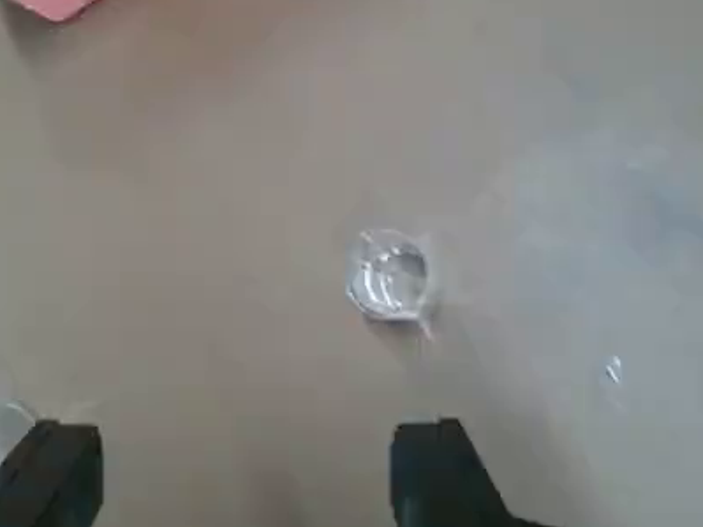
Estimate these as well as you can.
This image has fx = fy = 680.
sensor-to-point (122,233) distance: 39.4 cm
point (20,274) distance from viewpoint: 41.0 cm
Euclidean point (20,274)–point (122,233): 7.7 cm
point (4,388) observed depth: 40.0 cm
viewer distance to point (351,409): 34.4 cm
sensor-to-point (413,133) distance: 35.7 cm
